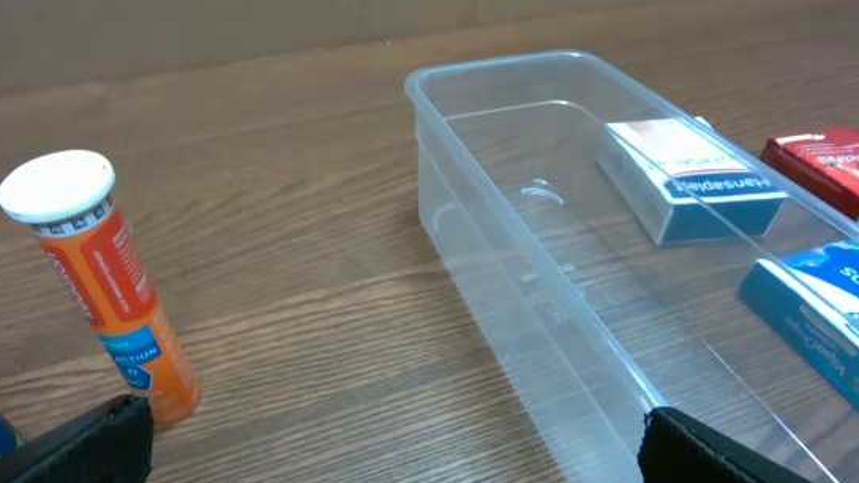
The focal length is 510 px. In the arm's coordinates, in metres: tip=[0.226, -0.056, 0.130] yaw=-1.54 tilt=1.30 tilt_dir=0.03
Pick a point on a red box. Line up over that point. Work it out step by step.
Red box: pixel (832, 161)
Where the gripper would land: below the picture
Gap right in the picture ≈ 0.315 m
Gap up in the picture ≈ 0.263 m
Picture right, in the arm's axes = (cos(yaw), sin(yaw)) = (cos(-1.54), sin(-1.54)) = (0.031, -1.000)
Picture up, in the arm's axes = (-sin(yaw), cos(yaw)) = (1.000, 0.031)
Move = gap right × picture right + gap up × picture up = 0.315 × (0.031, -1.000) + 0.263 × (1.000, 0.031) = (0.273, -0.307) m
Target = tip + move = (0.226, -0.056) + (0.273, -0.307) = (0.499, -0.363) m
Length of the move = √(0.273² + (-0.307)²) = 0.411 m
Lined up before the move (within 0.02 m)? 0.411 ≥ 0.02, so no
